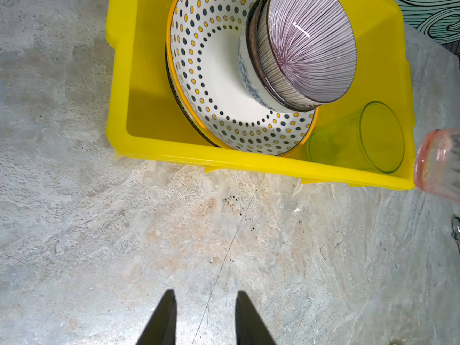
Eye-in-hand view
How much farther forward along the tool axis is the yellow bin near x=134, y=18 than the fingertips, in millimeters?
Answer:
approx. 140 mm
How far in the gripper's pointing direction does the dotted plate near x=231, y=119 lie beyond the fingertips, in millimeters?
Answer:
approx. 201 mm
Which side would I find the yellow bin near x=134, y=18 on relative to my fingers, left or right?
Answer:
left
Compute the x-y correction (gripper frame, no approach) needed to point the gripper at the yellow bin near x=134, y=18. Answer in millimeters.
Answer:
left by 49 mm; up by 102 mm
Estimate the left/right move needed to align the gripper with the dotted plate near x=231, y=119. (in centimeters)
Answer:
right by 3.4 cm
